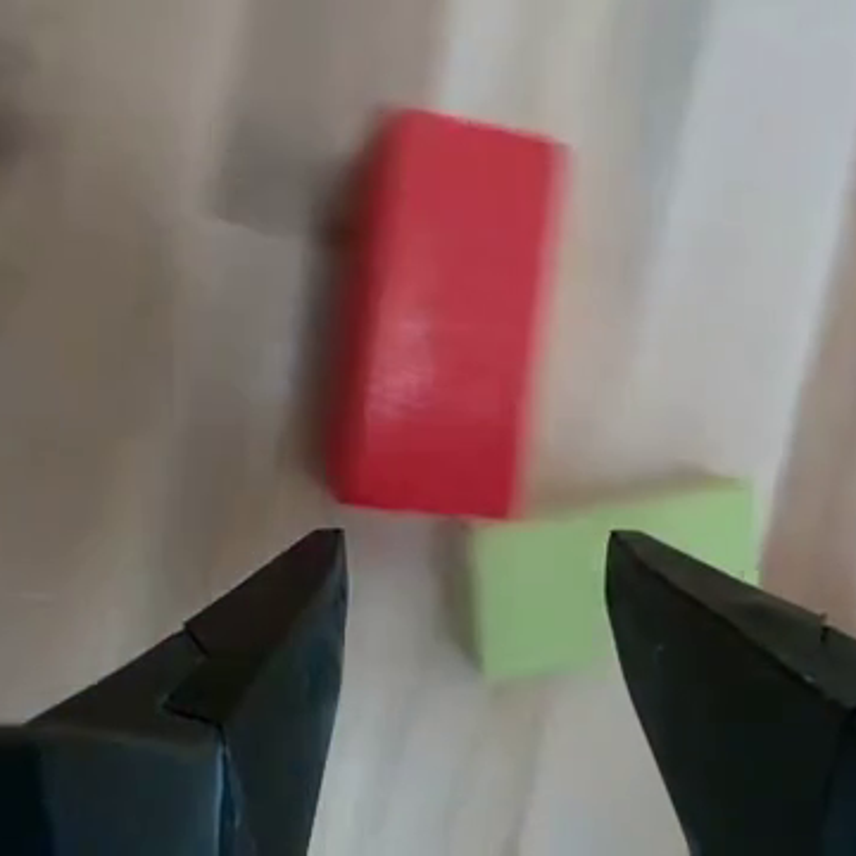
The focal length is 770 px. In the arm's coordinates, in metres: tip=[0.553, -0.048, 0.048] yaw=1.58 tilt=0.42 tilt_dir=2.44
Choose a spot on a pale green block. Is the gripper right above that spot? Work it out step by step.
Pale green block: at (536, 557)
Where the gripper would land: (403, 517)
Offset right in the image ~ 0.022 m
Offset up in the image ~ -0.006 m
Image right, in the arm's axes = (cos(yaw), sin(yaw)) = (cos(1.58), sin(1.58)) = (-0.009, 1.000)
Image up, in the arm's axes = (-sin(yaw), cos(yaw)) = (-1.000, -0.009)
Move = offset right * image right + offset up * image up = 0.022 * (-0.009, 1.000) + (-0.006) * (-1.000, -0.009) = (0.006, 0.022) m
Target = tip + move = (0.553, -0.048) + (0.006, 0.022) = (0.559, -0.026) m
Distance to move = sqrt(0.006**2 + 0.022**2) = 0.023 m
Lined up (within 0.02 m)? 0.023 >= 0.02, so no
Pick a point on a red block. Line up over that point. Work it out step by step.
Red block: at (445, 265)
Where the gripper would land: (403, 517)
Offset right in the image ~ -0.002 m
Offset up in the image ~ 0.044 m
Image right, in the arm's axes = (cos(yaw), sin(yaw)) = (cos(1.58), sin(1.58)) = (-0.009, 1.000)
Image up, in the arm's axes = (-sin(yaw), cos(yaw)) = (-1.000, -0.009)
Move = offset right * image right + offset up * image up = -0.002 * (-0.009, 1.000) + 0.044 * (-1.000, -0.009) = (-0.044, -0.002) m
Target = tip + move = (0.553, -0.048) + (-0.044, -0.002) = (0.509, -0.050) m
Distance to move = sqrt((-0.044)**2 + (-0.002)**2) = 0.044 m
Lined up already (within 0.02 m)? 0.044 >= 0.02, so no
